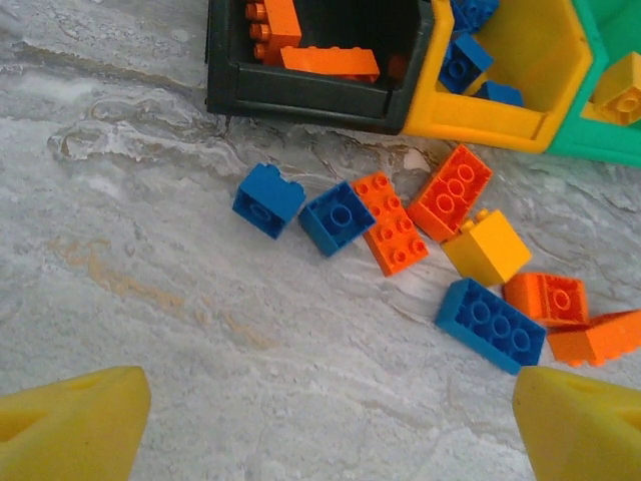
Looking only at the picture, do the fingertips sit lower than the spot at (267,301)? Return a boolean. True
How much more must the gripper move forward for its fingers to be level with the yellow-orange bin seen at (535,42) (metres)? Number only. 0.257
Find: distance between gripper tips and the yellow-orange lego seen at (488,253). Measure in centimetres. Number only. 18.0
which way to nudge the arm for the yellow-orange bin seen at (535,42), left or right right
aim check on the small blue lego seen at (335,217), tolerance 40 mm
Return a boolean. True
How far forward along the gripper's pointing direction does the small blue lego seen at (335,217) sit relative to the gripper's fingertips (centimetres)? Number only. 14.9
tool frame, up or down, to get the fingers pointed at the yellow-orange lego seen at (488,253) down
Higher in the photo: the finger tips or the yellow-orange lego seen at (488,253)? The yellow-orange lego seen at (488,253)
